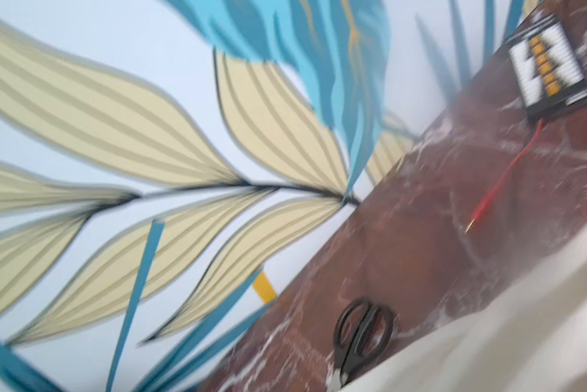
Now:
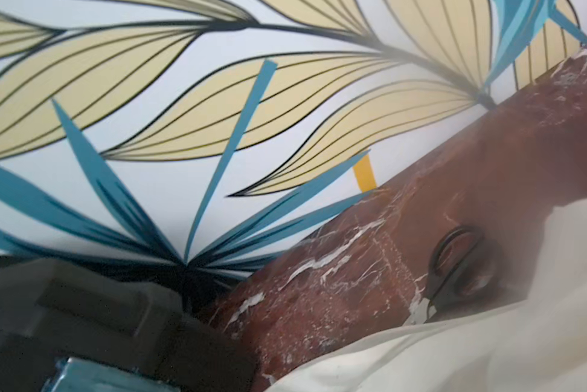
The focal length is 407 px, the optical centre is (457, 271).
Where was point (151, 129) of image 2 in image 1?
[54, 308]
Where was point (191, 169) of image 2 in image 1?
[98, 331]
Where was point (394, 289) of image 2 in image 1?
[310, 373]
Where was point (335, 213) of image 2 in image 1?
[245, 329]
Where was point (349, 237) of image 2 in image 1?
[263, 344]
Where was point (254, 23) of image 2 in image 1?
[135, 197]
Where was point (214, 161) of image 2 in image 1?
[120, 317]
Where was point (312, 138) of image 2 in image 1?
[208, 271]
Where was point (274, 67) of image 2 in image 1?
[161, 225]
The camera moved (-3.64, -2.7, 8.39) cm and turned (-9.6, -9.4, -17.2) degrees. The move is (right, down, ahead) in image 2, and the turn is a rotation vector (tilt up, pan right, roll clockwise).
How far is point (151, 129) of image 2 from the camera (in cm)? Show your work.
Match in image 1: (54, 308)
Lens distortion: small, but non-square pixels can throw off triangulation
Estimated depth ≈ 33.5 cm
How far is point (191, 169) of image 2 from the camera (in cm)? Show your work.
Match in image 1: (98, 331)
Lens distortion: small, but non-square pixels can throw off triangulation
Estimated depth ≈ 36.5 cm
